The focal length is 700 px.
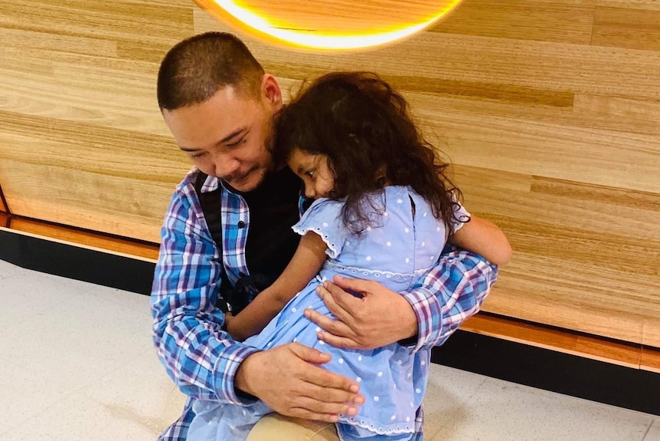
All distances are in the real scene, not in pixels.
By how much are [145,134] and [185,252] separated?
1.10m

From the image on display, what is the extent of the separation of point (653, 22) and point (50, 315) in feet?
6.35

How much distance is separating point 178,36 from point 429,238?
3.92 feet

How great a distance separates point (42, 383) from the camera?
1.97 meters

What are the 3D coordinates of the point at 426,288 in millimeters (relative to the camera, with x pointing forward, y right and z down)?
(1140, 156, 110)

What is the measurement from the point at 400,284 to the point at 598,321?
98cm

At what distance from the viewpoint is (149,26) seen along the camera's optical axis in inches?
79.7

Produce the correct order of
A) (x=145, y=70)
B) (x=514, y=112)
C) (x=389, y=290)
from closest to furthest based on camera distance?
(x=389, y=290) < (x=514, y=112) < (x=145, y=70)

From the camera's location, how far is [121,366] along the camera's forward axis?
205 cm

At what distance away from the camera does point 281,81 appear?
1.92 metres

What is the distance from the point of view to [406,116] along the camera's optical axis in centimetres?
120

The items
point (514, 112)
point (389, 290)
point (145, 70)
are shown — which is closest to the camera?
point (389, 290)

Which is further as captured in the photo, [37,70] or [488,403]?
[37,70]

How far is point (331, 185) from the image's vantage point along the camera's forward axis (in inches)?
43.0

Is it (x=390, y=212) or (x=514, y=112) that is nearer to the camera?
(x=390, y=212)

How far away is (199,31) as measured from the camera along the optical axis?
199cm

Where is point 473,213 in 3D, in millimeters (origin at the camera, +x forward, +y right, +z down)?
(1883, 384, -18)

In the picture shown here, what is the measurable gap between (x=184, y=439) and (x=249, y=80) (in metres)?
0.65

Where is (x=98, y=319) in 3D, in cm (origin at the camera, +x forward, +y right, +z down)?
(228, -75, 32)

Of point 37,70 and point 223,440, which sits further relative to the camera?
point 37,70

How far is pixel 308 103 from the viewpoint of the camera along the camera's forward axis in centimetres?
112

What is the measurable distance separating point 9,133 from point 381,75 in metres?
1.43

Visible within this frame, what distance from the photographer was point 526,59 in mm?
1626
